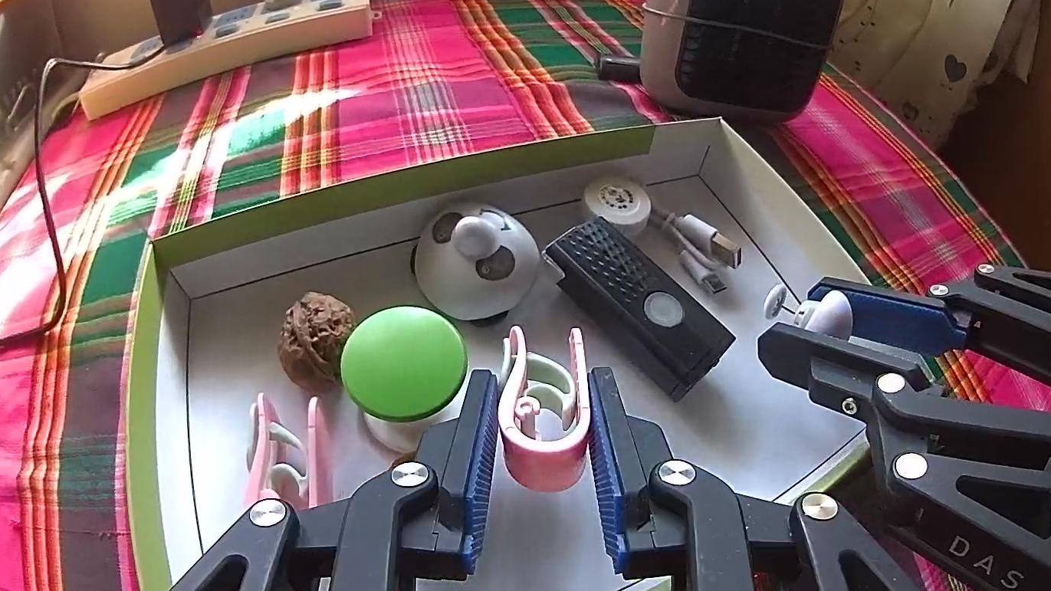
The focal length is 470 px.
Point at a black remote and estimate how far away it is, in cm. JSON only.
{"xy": [668, 335], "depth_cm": 13.7}
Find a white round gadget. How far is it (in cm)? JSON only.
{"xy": [617, 200], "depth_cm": 17.8}
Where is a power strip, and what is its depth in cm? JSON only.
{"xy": [328, 16], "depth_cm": 27.5}
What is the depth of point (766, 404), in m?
0.15
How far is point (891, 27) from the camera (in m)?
0.49
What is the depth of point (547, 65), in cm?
28.6
